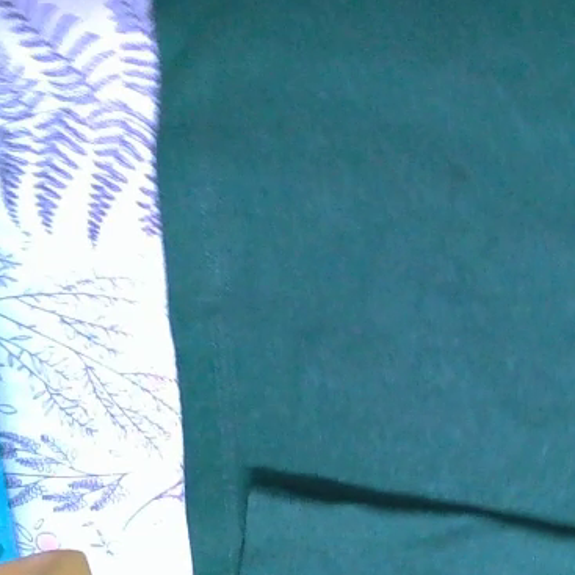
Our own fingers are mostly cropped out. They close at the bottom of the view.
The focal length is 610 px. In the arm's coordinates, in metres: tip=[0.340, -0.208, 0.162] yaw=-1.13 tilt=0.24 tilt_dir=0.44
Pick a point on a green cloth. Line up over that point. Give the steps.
Green cloth: pixel (517, 238)
Spot straight below the gripper: (383, 358)
Offset right in the image ≈ 0.050 m
Offset up in the image ≈ 0.045 m
Image right, in the arm's axes = (cos(yaw), sin(yaw)) = (cos(-1.13), sin(-1.13)) = (0.427, -0.904)
Image up, in the arm's axes = (-sin(yaw), cos(yaw)) = (0.904, 0.427)
Move = offset right · image right + offset up · image up = 0.050 · (0.427, -0.904) + 0.045 · (0.904, 0.427) = (0.062, -0.026) m
Target = tip + move = (0.340, -0.208) + (0.062, -0.026) = (0.402, -0.234) m
Distance to move = √(0.062² + (-0.026)²) = 0.067 m
Lined up already (within 0.02 m)? 0.067 ≥ 0.02, so no
